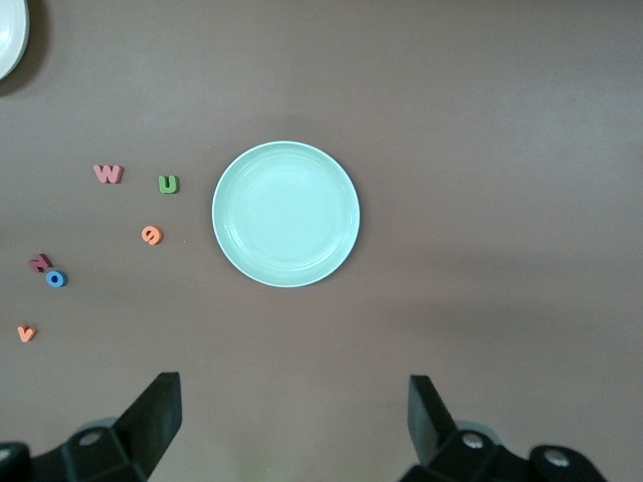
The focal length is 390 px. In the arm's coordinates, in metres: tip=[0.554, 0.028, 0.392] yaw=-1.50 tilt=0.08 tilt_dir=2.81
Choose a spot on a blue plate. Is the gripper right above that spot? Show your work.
Blue plate: at (284, 205)
Where the gripper would land: (322, 232)
Offset right in the picture ≈ -0.051 m
Offset up in the picture ≈ 0.039 m
Picture right, in the arm's axes = (cos(yaw), sin(yaw)) = (cos(-1.50), sin(-1.50)) = (0.071, -0.997)
Picture up, in the arm's axes = (-sin(yaw), cos(yaw)) = (0.997, 0.071)
Move = offset right · picture right + offset up · picture up = -0.051 · (0.071, -0.997) + 0.039 · (0.997, 0.071) = (0.035, 0.054) m
New position = tip + move = (0.554, 0.028) + (0.035, 0.054) = (0.589, 0.082) m
Distance to move = √(0.035² + 0.054²) = 0.064 m
Lined up (within 0.02 m)? 0.064 ≥ 0.02, so no
